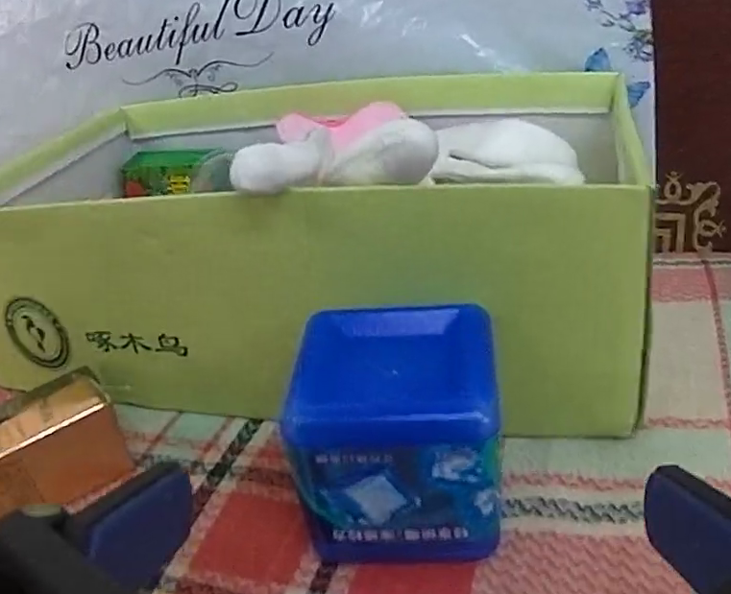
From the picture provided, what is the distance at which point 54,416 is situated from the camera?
22.0 centimetres

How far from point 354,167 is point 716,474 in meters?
0.145

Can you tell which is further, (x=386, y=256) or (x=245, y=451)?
(x=245, y=451)

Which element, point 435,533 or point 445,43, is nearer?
point 435,533

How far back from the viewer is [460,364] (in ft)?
0.588

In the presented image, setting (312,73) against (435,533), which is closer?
(435,533)

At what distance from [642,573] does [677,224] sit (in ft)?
0.705

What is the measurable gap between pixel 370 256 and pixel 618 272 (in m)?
0.071

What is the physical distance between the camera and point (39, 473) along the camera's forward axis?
21.6 centimetres

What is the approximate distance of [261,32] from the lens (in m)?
0.348

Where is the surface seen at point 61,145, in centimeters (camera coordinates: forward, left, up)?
(33.7, 15.6, 7.7)

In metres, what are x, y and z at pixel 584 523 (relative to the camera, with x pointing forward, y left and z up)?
(0.193, -0.063, -0.066)

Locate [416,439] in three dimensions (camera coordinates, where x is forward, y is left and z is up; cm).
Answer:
(16.5, -1.2, -3.3)

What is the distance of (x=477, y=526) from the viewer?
0.179 meters

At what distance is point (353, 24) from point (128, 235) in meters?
0.171

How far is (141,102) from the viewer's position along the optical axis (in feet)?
1.264

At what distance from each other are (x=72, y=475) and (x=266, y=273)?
97mm

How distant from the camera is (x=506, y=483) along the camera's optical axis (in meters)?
0.212

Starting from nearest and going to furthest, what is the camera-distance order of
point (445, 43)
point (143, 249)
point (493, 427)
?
point (493, 427) → point (143, 249) → point (445, 43)

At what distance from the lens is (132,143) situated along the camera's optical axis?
39.0cm

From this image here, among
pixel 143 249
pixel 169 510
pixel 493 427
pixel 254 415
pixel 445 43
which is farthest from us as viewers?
pixel 445 43

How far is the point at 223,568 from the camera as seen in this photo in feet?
0.639

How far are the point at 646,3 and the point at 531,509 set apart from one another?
23.3cm
